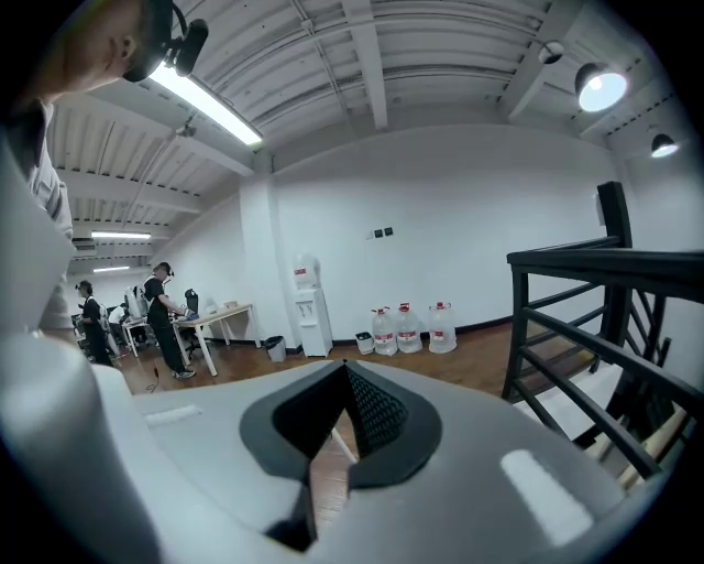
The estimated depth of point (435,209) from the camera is one hundred seventy-three centimetres.
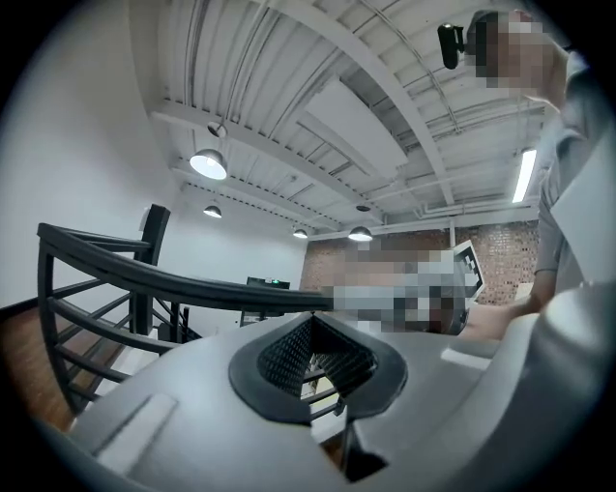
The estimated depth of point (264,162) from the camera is two hundred eighty-one centimetres.
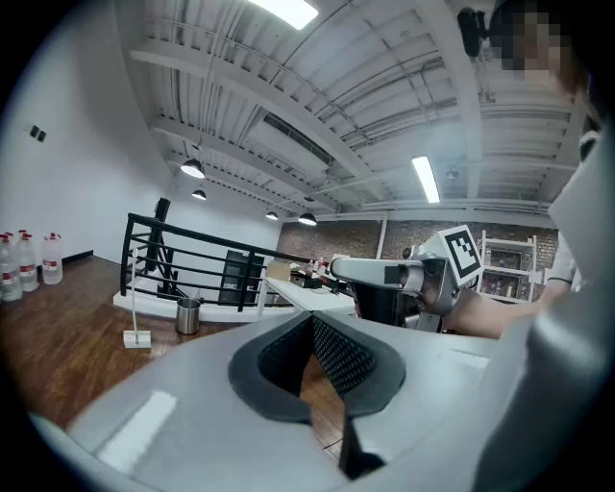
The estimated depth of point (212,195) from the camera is five hundred sixty centimetres.
